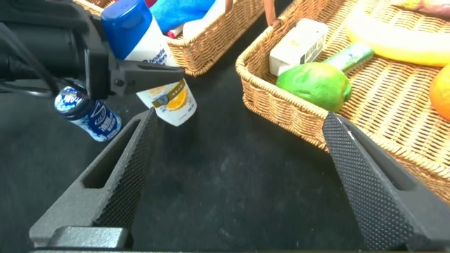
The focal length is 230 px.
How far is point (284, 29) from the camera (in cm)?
31.1
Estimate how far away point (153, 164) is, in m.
0.303
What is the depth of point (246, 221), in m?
0.247
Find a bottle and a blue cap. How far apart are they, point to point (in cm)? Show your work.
Bottle: pixel (136, 39), depth ≈ 21.9 cm
Blue cap: pixel (127, 16), depth ≈ 20.3 cm
Offset across the image ≈ 1.5 cm
Depth offset = 21.9 − 20.3 = 1.6 cm
Total distance = √(offset across the image² + depth offset²) = √(1.5² + 1.6²) = 2.2 cm
